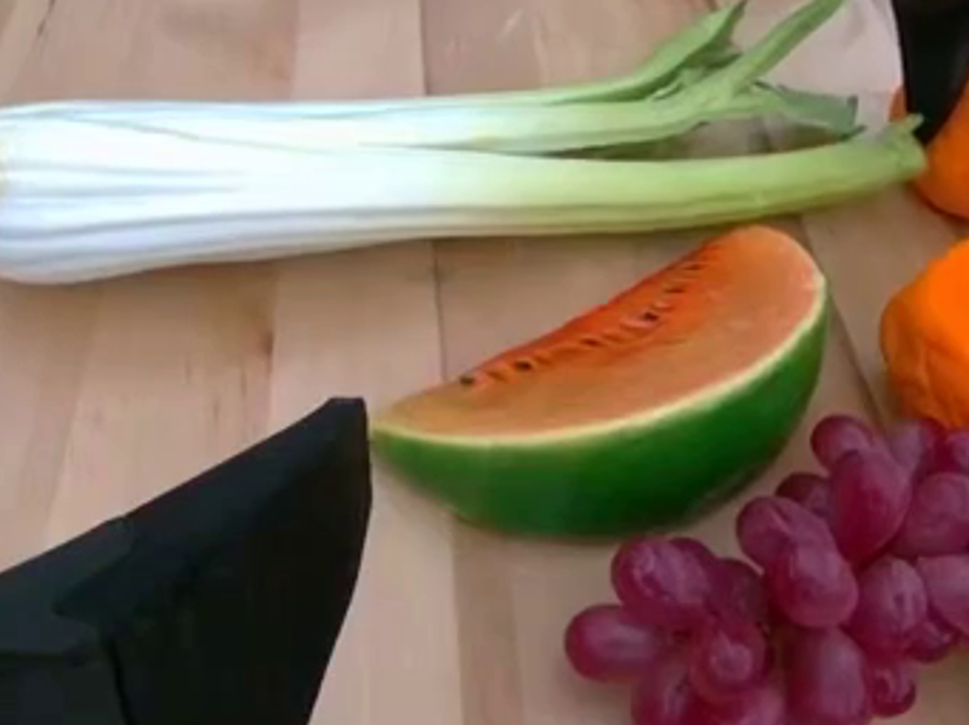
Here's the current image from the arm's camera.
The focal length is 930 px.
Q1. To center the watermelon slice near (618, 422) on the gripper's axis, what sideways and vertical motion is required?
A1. left by 7 mm, down by 54 mm

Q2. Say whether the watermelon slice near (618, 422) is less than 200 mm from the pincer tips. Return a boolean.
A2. true

